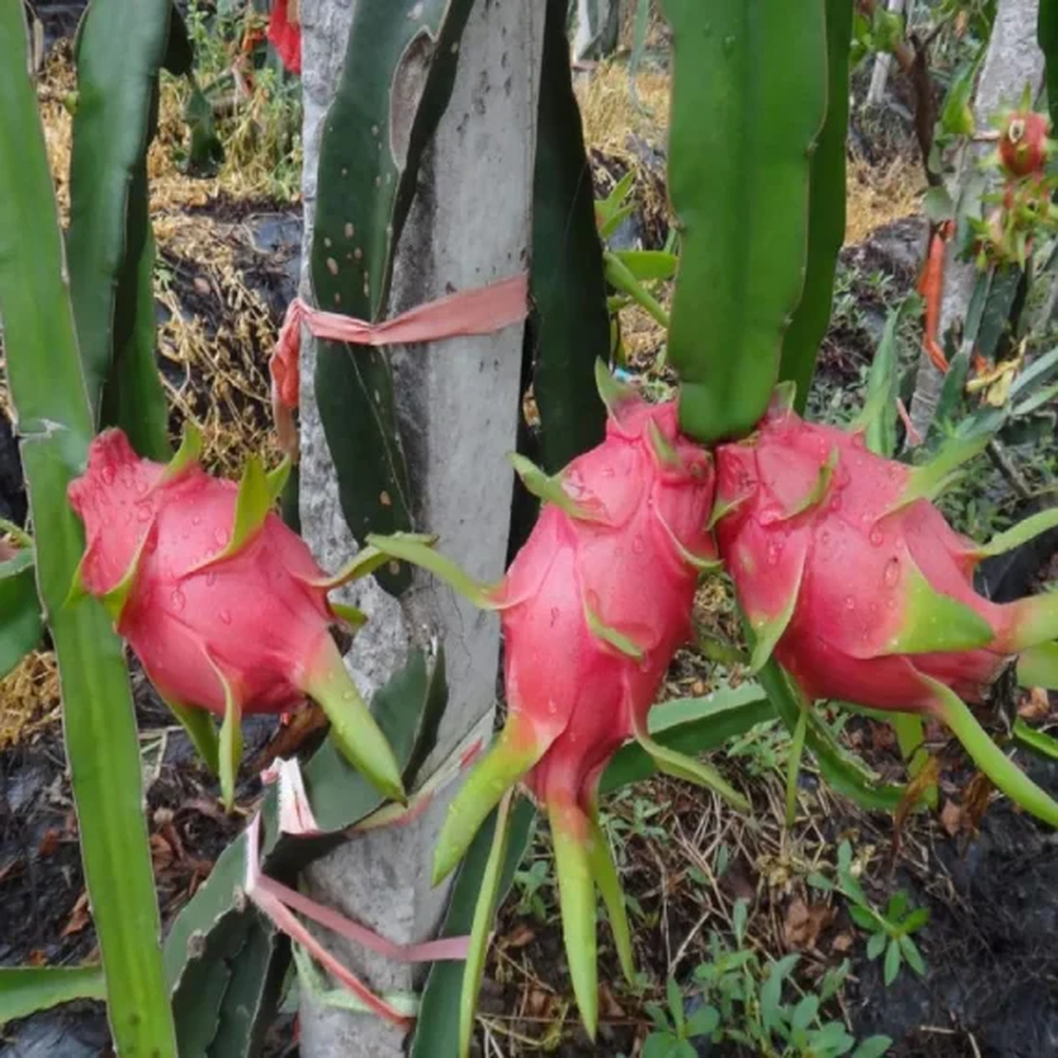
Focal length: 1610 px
Question: Determine whether the pink dragon fruit located at (589,650) is narrower than 5 cm.
Answer: nope

Question: What's your best estimate of how long the pink dragon fruit located at (589,650) is?
Answer: 17 cm

